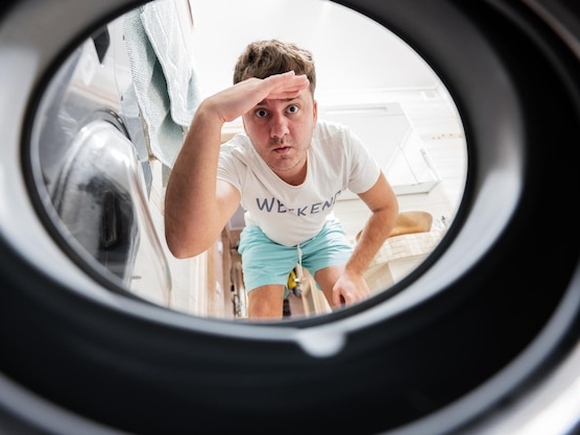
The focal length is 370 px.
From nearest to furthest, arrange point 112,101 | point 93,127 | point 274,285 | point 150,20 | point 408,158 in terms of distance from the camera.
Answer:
point 93,127, point 112,101, point 150,20, point 274,285, point 408,158

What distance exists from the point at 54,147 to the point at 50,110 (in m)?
0.06

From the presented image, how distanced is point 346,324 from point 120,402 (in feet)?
0.48

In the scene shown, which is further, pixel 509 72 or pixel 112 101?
pixel 112 101

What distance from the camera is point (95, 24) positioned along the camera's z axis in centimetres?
29

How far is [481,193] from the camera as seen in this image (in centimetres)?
29

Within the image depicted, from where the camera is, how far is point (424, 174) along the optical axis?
2.10 m

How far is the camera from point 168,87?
2.83 ft

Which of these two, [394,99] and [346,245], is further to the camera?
[394,99]

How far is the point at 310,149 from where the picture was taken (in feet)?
3.77

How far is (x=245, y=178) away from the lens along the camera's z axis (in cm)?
109

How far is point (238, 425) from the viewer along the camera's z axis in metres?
0.21

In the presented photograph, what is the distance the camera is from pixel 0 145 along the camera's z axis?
8.8 inches

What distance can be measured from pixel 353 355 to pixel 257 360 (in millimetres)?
58

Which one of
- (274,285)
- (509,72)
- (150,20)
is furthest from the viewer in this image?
(274,285)

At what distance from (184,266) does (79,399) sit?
3.84ft

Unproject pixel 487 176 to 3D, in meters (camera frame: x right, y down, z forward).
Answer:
(0.15, -0.03, 0.29)

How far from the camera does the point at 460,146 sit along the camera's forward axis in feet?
7.34

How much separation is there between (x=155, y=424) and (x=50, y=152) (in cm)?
30

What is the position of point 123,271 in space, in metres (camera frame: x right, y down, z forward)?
(-0.24, 0.08, 0.53)

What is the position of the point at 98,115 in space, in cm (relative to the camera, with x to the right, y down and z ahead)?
(-29, -15, 55)

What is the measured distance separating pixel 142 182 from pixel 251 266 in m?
0.61

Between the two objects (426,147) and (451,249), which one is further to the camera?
(426,147)
